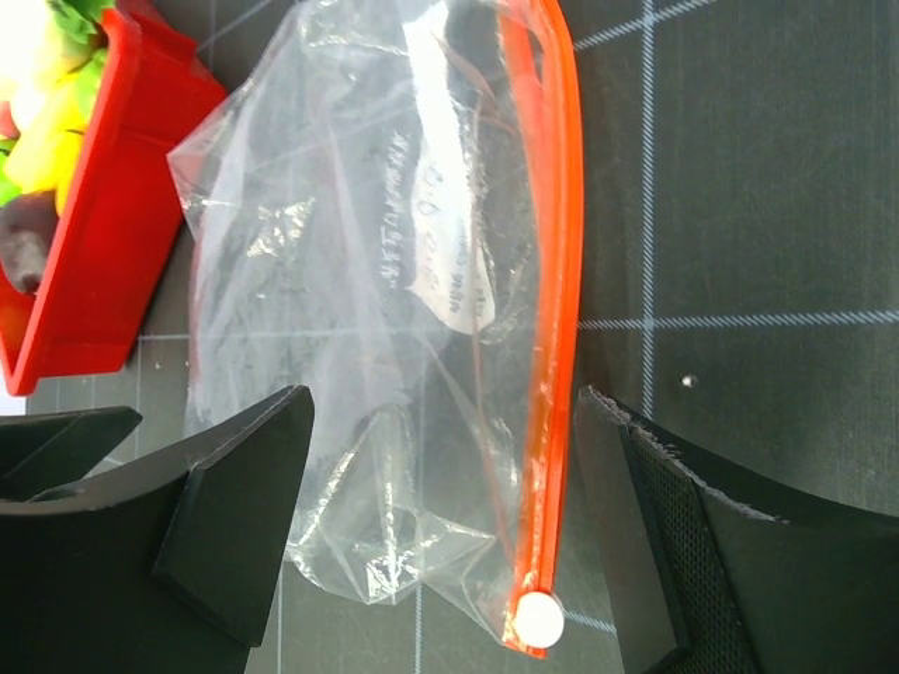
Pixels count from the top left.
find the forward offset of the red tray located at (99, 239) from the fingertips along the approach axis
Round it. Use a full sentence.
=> The forward distance from the fingertips along the gripper's pointing direction to the red tray located at (99, 239) is 20 cm.
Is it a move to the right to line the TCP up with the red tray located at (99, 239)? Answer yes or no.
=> No.
